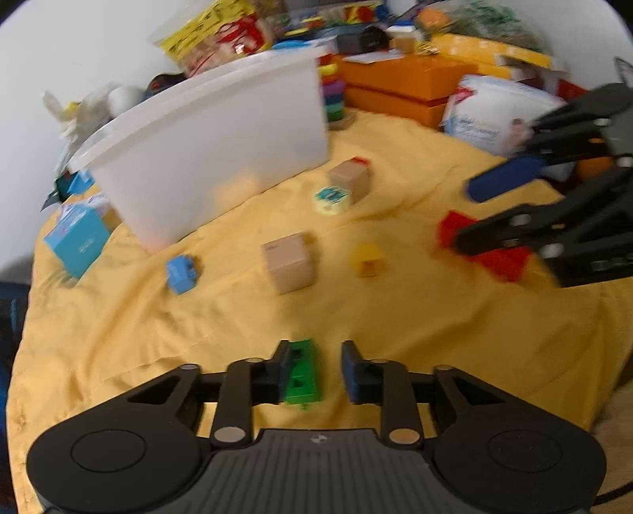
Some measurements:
comparing the translucent white plastic bin at 240,127 and the wooden cube at 291,268, the one that's actually smaller is the wooden cube.
Since the wooden cube at 291,268 won't move, the yellow cloth at 99,334 must go to the right in the image to meet it.
In the image, the green block at 302,390 is, relative to the yellow cloth at 99,334, on the right.
The horizontal direction the small blue brick at 181,272 must move in the image to reach the green block at 302,390 is right.
Vertical direction in the photo, the green block at 302,390 to the wooden cube at 291,268: up.
Toward the green block at 302,390, the translucent white plastic bin at 240,127 needs a camera-frame move of 65 mm to the right, 208 mm down and 95 mm back.
the small blue brick at 181,272 is the destination; in depth from the camera, the green block at 302,390 goes farther
